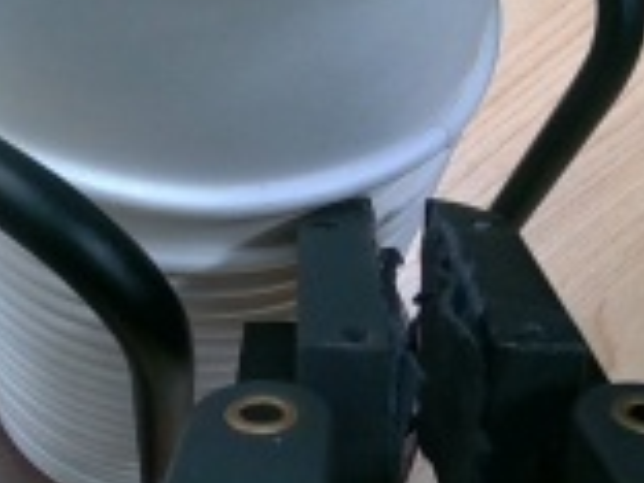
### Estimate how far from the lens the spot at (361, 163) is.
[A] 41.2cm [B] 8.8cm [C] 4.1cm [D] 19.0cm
B

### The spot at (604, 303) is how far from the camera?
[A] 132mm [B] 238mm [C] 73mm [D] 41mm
B

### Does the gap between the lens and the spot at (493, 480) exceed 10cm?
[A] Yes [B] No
B

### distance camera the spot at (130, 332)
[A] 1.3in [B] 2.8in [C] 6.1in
B

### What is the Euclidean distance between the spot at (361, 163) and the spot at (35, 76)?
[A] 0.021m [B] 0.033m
B

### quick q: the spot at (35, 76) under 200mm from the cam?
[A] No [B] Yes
B

